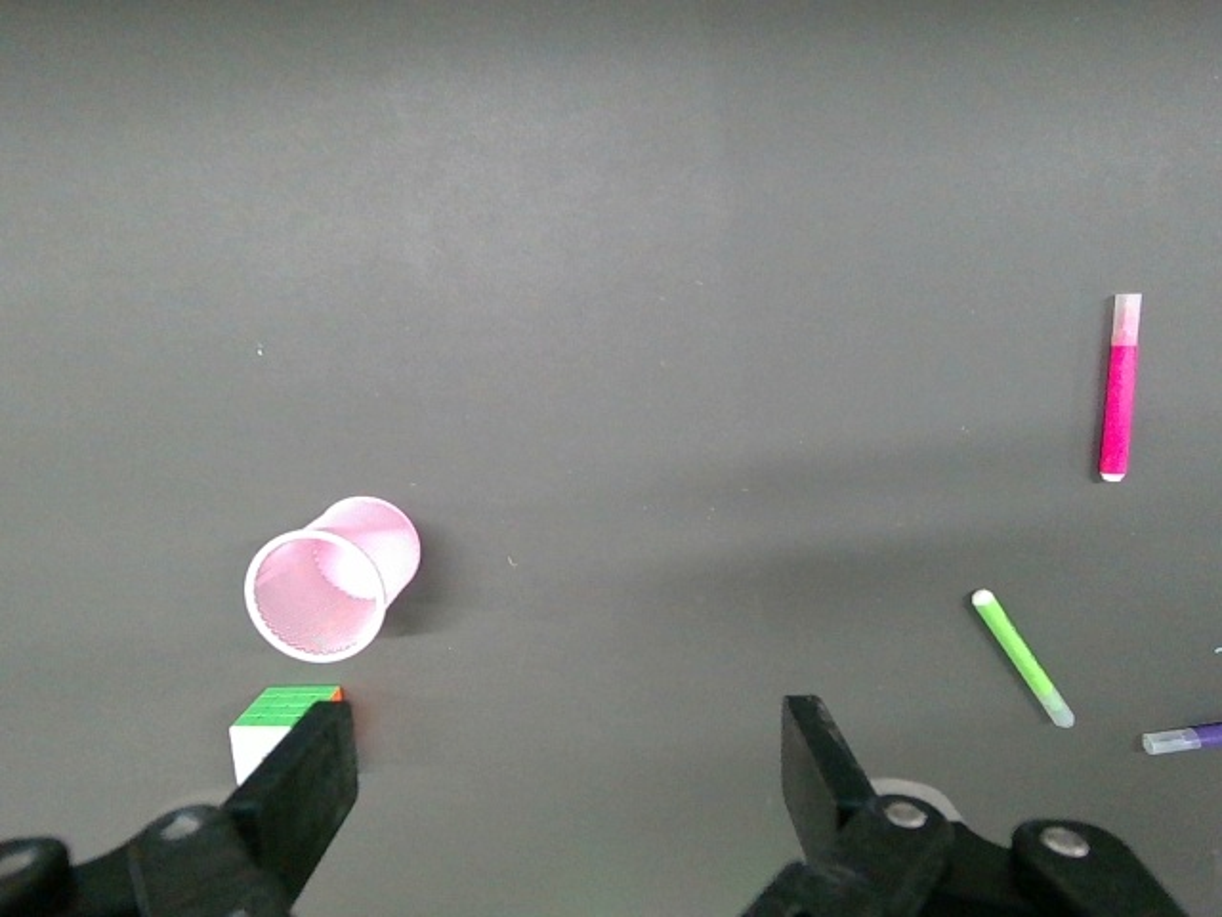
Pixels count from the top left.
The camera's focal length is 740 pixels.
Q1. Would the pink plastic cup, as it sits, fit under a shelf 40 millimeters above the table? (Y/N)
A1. N

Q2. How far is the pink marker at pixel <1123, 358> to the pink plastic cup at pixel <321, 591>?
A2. roughly 593 millimeters

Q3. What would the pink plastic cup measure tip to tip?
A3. roughly 124 millimeters

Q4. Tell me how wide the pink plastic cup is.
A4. roughly 86 millimeters

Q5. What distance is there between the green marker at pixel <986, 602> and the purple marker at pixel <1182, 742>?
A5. roughly 198 millimeters

